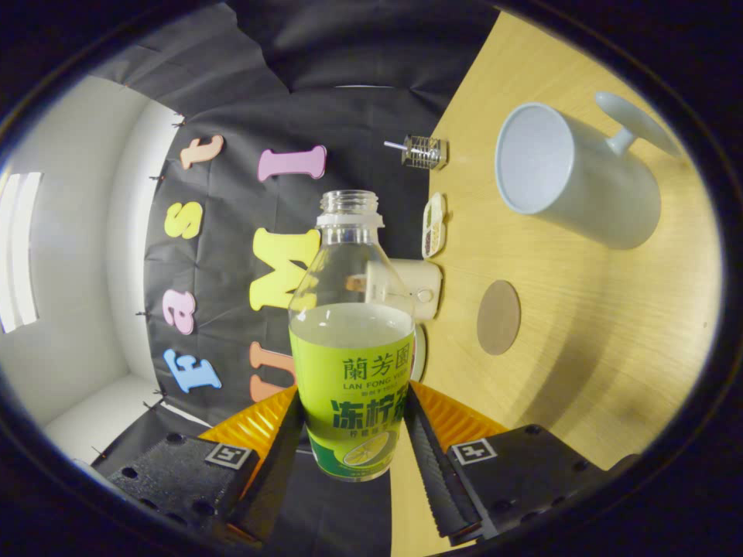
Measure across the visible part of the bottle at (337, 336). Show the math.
Actual span ≈ 5.1 cm
Edge pixels: (290, 338), (413, 333)
Apparent span = √((413 − 290)² + (338 − 333)²) = 123 px
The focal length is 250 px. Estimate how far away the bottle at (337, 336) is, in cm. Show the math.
Depth = focal length × actual span ÷ apparent span = 250 × 5.1 ÷ 123 = 10.4 cm
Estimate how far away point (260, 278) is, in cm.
85.9
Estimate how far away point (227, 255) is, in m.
0.86
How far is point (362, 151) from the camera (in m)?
0.77
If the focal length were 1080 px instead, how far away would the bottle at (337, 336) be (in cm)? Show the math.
Depth = focal length × actual span ÷ apparent span = 1080 × 5.1 ÷ 123 = 44.8 cm
